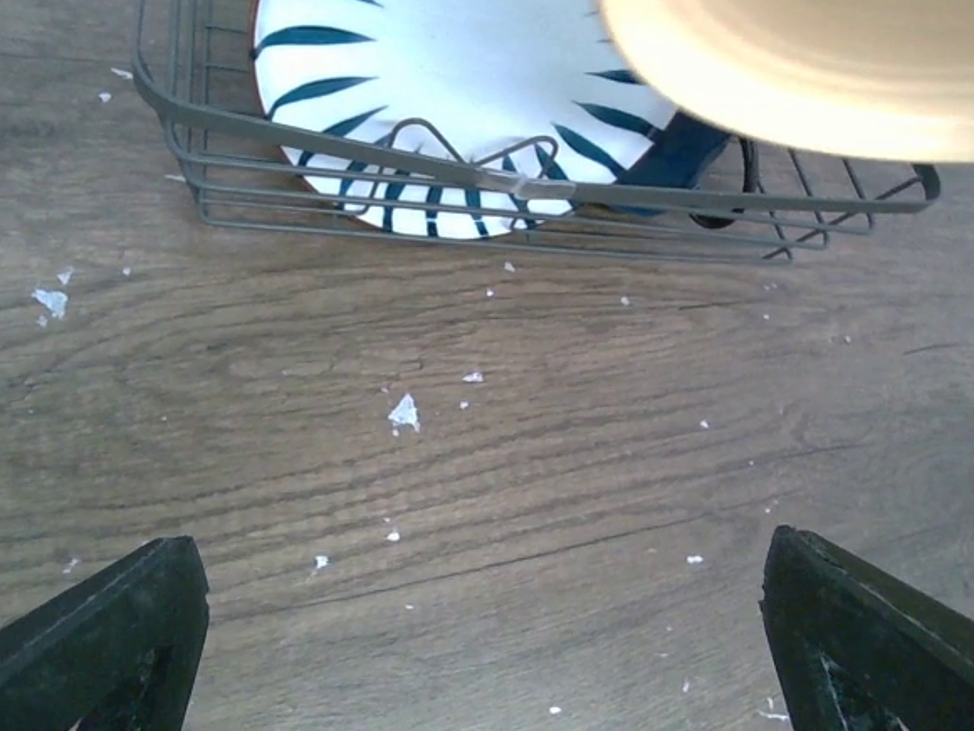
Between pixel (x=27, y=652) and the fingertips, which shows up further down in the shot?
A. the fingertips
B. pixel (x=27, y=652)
B. pixel (x=27, y=652)

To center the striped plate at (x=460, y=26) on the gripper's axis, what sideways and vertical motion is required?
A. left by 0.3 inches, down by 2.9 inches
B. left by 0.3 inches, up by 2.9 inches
B. left by 0.3 inches, up by 2.9 inches

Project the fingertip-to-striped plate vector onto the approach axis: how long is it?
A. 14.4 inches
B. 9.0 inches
B. 9.0 inches

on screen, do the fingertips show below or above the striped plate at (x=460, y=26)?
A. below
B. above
A. below

